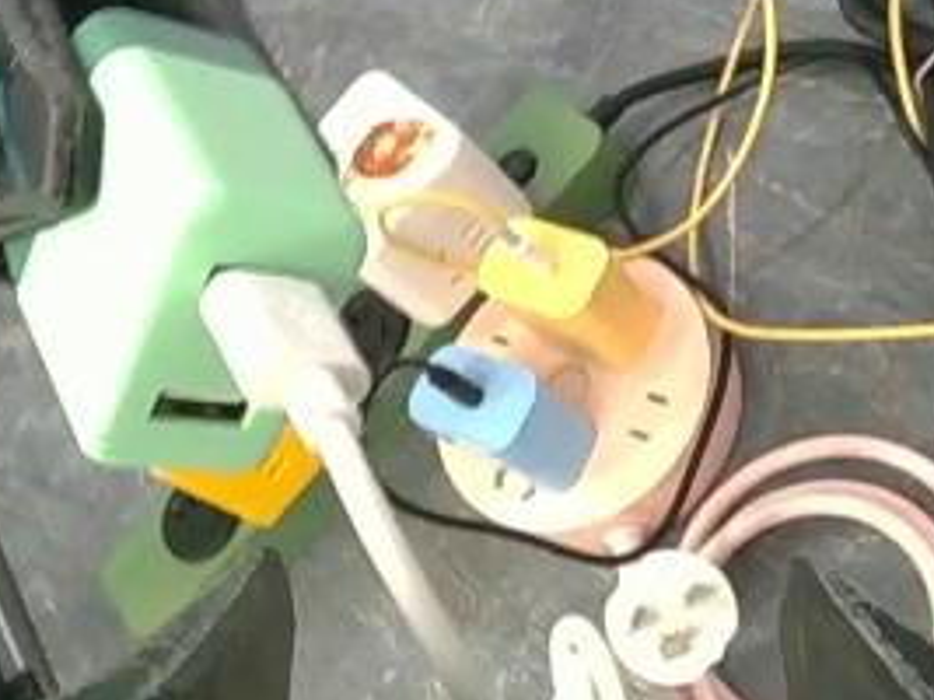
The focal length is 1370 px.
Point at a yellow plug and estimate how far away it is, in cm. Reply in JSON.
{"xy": [557, 278], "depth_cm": 41.4}
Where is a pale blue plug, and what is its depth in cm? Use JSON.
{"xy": [529, 428], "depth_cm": 40.6}
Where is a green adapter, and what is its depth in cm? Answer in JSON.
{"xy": [218, 176], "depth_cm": 14.7}
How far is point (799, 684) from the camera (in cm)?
14.2
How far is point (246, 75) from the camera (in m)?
0.17
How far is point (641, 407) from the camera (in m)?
0.43
